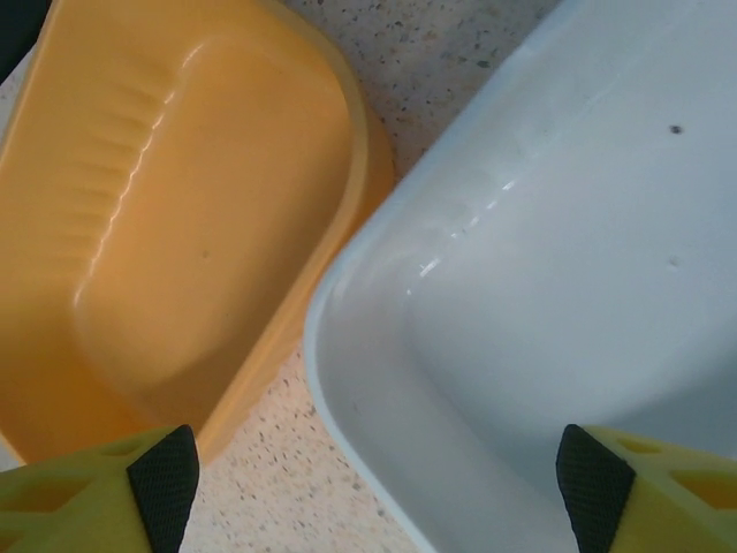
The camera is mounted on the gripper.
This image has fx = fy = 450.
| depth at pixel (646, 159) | 17 cm |
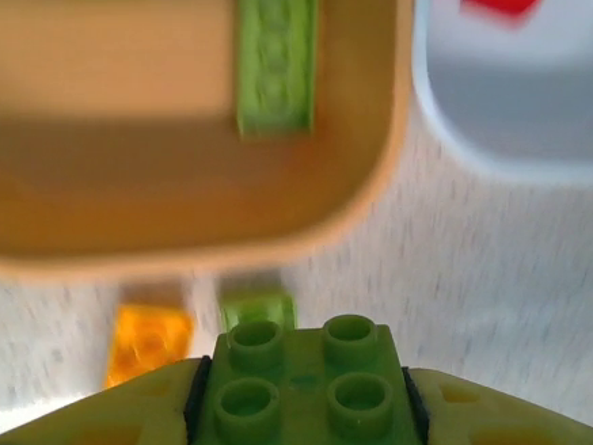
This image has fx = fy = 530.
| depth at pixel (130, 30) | 21 cm |
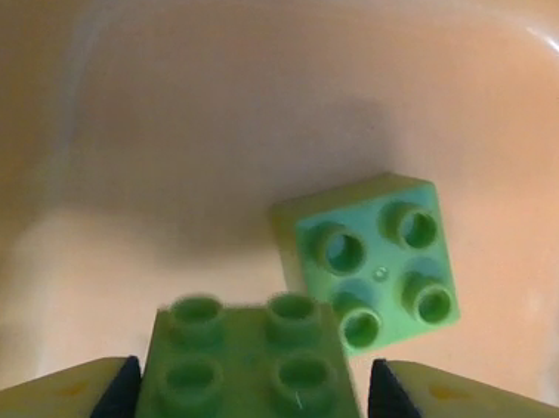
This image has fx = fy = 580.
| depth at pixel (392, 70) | 14 cm |
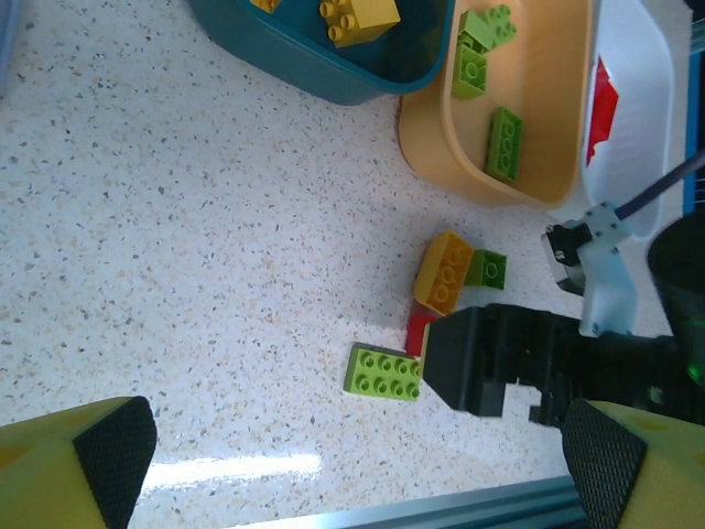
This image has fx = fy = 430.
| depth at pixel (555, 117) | 39 cm |
